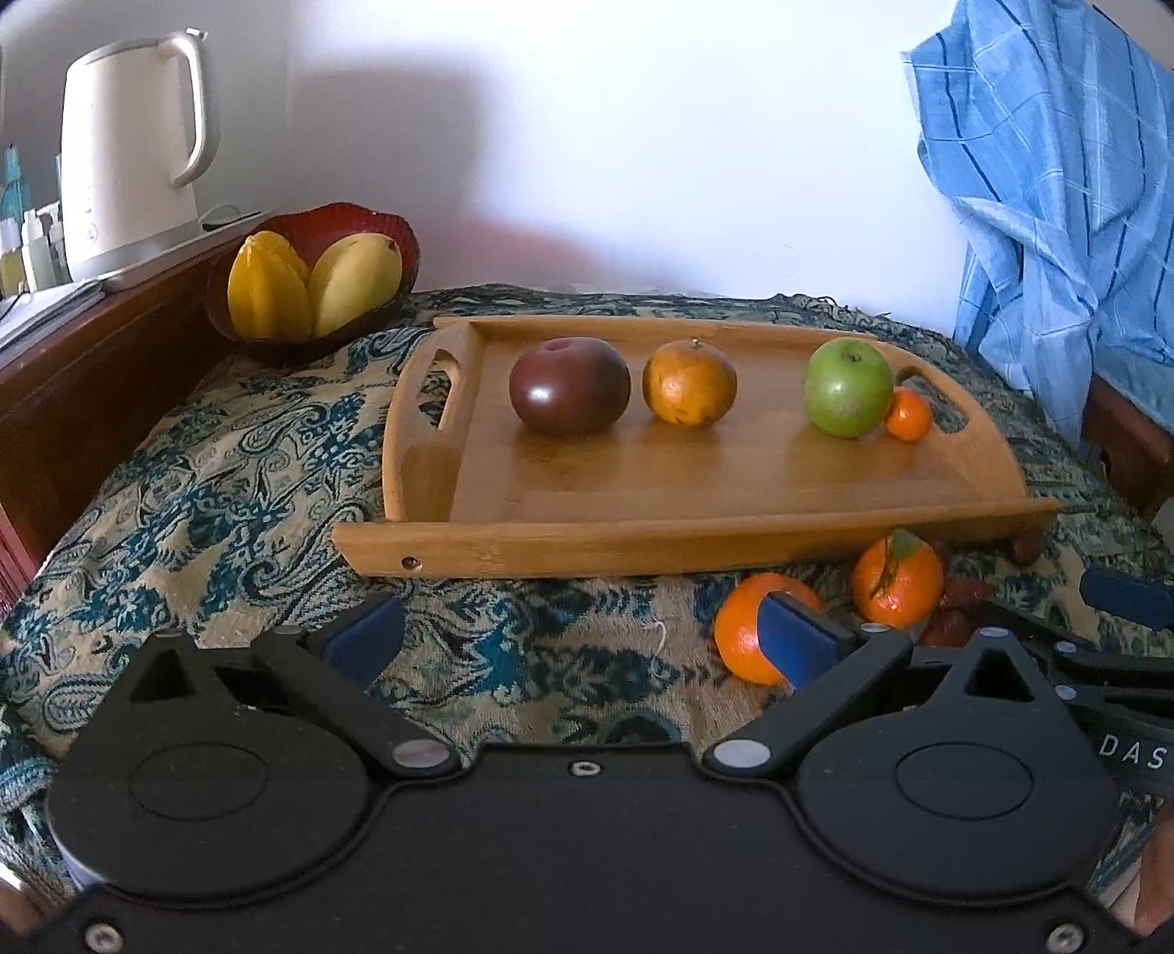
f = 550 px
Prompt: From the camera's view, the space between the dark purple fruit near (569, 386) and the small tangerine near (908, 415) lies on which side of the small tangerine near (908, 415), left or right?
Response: left

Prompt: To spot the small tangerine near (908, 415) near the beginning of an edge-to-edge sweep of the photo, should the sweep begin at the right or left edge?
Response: right

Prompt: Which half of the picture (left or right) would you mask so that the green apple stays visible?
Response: left

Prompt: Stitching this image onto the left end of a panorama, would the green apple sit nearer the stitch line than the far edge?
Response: yes

